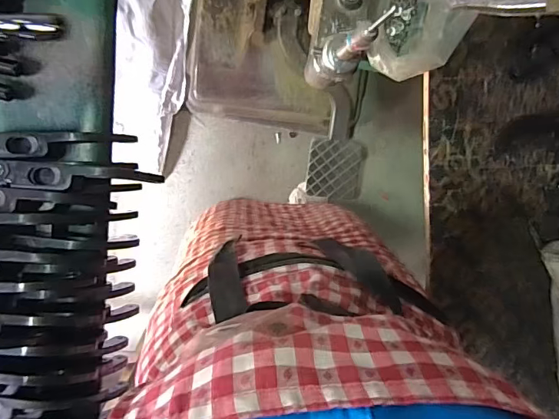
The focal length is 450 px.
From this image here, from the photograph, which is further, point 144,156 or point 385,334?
point 144,156

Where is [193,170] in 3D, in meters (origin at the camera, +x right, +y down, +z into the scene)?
(-0.241, -0.108, 1.251)

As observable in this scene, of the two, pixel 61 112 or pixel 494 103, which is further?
pixel 494 103

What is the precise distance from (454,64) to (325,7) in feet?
0.718

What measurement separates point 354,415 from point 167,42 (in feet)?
3.654

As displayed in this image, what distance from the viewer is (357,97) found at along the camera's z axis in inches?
49.30

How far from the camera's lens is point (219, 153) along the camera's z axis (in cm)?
126.2

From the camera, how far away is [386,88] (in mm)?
1218

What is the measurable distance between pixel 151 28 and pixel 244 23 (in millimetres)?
228

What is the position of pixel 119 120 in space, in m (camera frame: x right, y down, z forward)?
(-0.414, -0.231, 1.160)

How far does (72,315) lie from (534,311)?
1.885 feet

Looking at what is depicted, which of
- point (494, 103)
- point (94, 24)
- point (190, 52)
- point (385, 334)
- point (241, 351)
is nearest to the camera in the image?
point (241, 351)

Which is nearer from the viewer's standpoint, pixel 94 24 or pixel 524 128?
pixel 94 24

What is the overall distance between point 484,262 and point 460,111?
0.199m

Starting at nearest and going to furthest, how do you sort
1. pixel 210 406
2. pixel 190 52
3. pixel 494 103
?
1. pixel 210 406
2. pixel 494 103
3. pixel 190 52

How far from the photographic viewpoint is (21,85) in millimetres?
469

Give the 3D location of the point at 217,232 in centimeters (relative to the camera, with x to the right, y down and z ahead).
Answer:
(-9.0, 3.3, 65.3)

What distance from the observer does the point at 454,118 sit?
1.842 ft

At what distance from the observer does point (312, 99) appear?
3.814 feet

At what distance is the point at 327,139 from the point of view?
113.7 cm

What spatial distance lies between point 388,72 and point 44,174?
1.214ft

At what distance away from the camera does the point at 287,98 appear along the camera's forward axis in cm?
117.1

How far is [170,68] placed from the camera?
115.3cm
